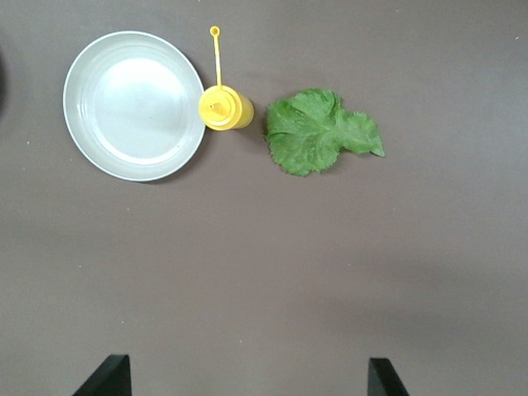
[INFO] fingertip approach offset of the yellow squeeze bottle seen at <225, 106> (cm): 28
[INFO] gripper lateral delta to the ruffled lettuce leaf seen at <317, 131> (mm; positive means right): +67
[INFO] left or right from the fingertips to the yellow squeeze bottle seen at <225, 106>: left
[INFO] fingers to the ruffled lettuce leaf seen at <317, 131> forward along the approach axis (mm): 419
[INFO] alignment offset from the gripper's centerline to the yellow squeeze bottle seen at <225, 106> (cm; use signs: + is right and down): (-4, -15)
